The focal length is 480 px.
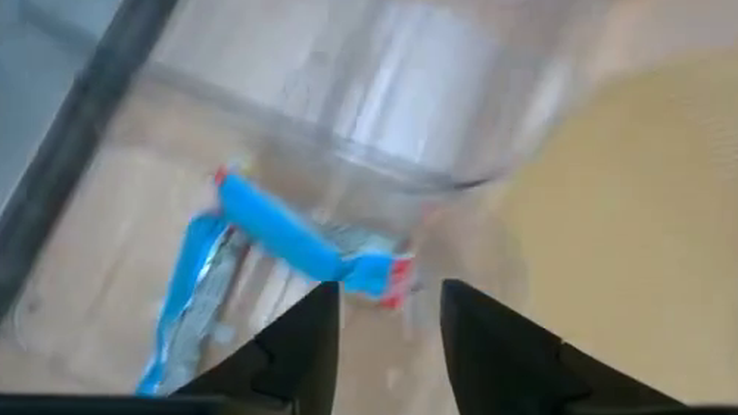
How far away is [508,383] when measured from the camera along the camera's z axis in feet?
0.230

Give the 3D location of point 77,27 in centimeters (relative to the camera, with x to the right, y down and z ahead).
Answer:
(-18.5, -11.5, 29.2)

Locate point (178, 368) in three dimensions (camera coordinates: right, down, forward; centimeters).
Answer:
(-10.0, 8.5, 24.1)

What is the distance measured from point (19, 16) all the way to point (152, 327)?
0.222 metres

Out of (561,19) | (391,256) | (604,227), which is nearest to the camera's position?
(391,256)

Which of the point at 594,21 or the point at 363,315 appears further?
the point at 594,21

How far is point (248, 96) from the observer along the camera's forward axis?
30.3cm

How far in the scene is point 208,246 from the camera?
0.831 ft

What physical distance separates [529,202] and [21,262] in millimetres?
307

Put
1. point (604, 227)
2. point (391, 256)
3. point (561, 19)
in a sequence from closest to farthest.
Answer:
point (391, 256)
point (604, 227)
point (561, 19)

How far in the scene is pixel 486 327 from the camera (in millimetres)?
80

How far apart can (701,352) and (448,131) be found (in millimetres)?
191

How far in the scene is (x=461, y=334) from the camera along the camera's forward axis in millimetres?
88

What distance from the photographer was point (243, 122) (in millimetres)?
299

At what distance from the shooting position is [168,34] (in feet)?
1.016

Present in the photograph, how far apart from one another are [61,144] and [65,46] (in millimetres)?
64

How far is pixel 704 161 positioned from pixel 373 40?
0.219 m

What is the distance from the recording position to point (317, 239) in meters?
0.253

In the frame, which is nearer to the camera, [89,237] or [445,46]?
[89,237]

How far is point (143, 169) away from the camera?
291mm

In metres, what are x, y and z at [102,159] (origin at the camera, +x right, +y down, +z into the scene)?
(-0.169, -0.030, 0.291)

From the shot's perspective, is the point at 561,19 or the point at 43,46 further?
the point at 561,19

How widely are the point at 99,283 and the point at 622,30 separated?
0.368 metres
